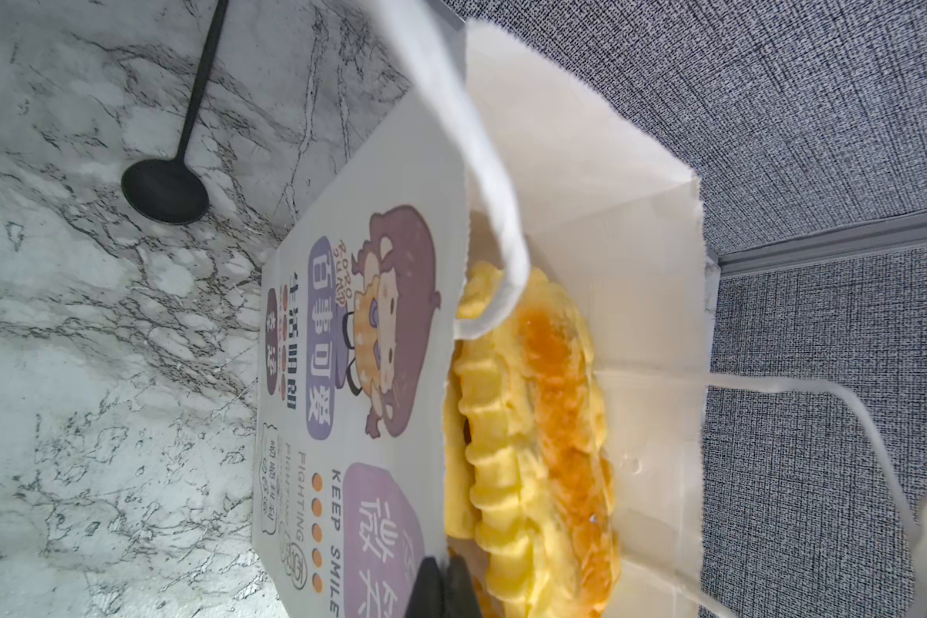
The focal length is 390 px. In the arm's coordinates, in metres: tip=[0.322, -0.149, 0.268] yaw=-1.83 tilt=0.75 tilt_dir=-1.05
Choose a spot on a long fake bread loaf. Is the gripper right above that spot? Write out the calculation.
Long fake bread loaf: at (545, 458)
Where the gripper would land: (354, 520)
Error right in the image ≈ 0.055 m
Error up in the image ≈ 0.019 m
Image right, in the arm's axes = (cos(yaw), sin(yaw)) = (cos(-1.83), sin(-1.83)) = (-0.256, -0.967)
Image up, in the arm's axes = (-sin(yaw), cos(yaw)) = (0.967, -0.256)
Move = error right × image right + error up × image up = 0.055 × (-0.256, -0.967) + 0.019 × (0.967, -0.256) = (0.004, -0.058) m
New position = tip + move = (0.322, -0.149) + (0.004, -0.058) = (0.326, -0.207) m
Distance to move = √(0.004² + (-0.058)²) = 0.058 m
Lined up (within 0.02 m)? 0.058 ≥ 0.02, so no
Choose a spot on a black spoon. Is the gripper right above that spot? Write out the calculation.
Black spoon: at (168, 189)
Where the gripper would land: (354, 520)
Error right in the image ≈ -0.056 m
Error up in the image ≈ 0.164 m
Image right, in the arm's axes = (cos(yaw), sin(yaw)) = (cos(-1.83), sin(-1.83)) = (-0.256, -0.967)
Image up, in the arm's axes = (-sin(yaw), cos(yaw)) = (0.967, -0.256)
Move = error right × image right + error up × image up = -0.056 × (-0.256, -0.967) + 0.164 × (0.967, -0.256) = (0.173, 0.012) m
New position = tip + move = (0.322, -0.149) + (0.173, 0.012) = (0.495, -0.137) m
Distance to move = √(0.173² + 0.012²) = 0.173 m
Lined up (within 0.02 m)? 0.173 ≥ 0.02, so no
